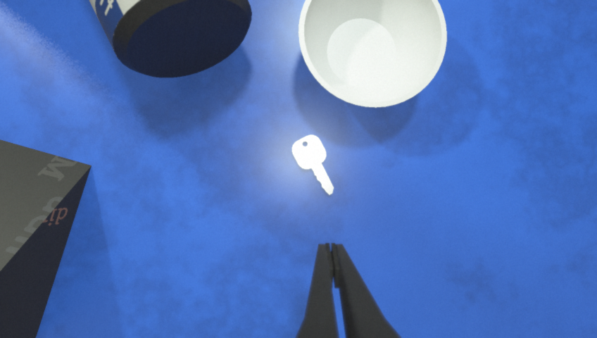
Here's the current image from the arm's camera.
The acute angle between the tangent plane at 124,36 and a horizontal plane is 59 deg.
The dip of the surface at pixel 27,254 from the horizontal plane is 90 deg.
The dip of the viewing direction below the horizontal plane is 87 deg.
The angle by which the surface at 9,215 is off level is 36 deg.
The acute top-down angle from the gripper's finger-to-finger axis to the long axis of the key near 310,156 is 63 deg.
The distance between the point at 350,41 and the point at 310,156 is 3.2 in.
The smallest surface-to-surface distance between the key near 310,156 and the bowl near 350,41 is 1.2 in.
